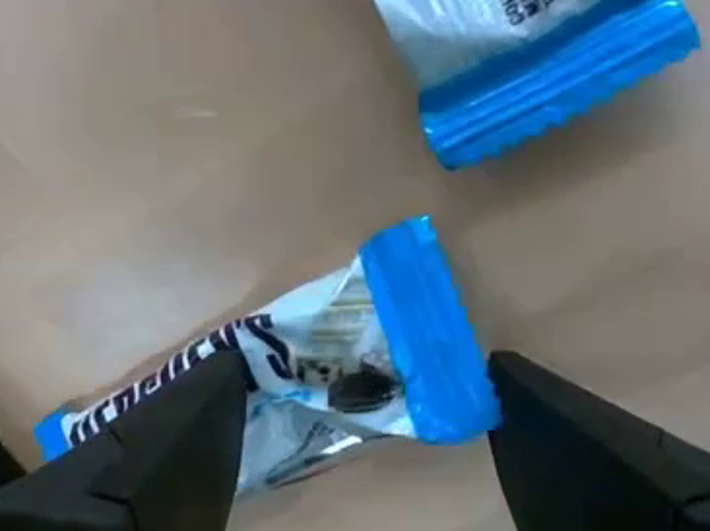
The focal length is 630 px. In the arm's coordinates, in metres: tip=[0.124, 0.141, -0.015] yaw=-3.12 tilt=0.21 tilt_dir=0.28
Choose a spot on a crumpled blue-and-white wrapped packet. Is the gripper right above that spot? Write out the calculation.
Crumpled blue-and-white wrapped packet: at (272, 374)
Going straight down, the gripper lands at: (374, 382)
Gap right in the image ≈ -0.016 m
Gap up in the image ≈ 0.004 m
Image right, in the arm's axes = (cos(yaw), sin(yaw)) = (cos(-3.12), sin(-3.12)) = (-1.000, -0.022)
Image up, in the arm's axes = (-sin(yaw), cos(yaw)) = (0.022, -1.000)
Move = gap right × image right + gap up × image up = -0.016 × (-1.000, -0.022) + 0.004 × (0.022, -1.000) = (0.016, -0.004) m
New position = tip + move = (0.124, 0.141) + (0.016, -0.004) = (0.140, 0.137) m
Distance to move = √(0.016² + (-0.004)²) = 0.016 m
Lined up (within 0.02 m)? 0.016 < 0.02, so yes
